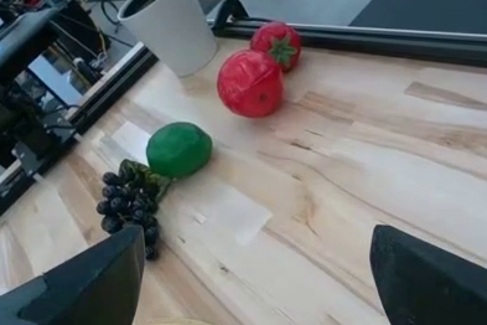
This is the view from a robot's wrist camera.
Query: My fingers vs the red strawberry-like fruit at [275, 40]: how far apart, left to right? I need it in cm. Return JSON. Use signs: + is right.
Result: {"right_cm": 5.6}
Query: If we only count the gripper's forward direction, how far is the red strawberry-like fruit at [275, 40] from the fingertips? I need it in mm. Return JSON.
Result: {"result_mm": 442}
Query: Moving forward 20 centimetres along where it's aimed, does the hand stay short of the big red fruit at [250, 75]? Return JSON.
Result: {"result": true}
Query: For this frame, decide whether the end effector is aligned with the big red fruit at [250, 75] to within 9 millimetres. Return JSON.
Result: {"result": false}
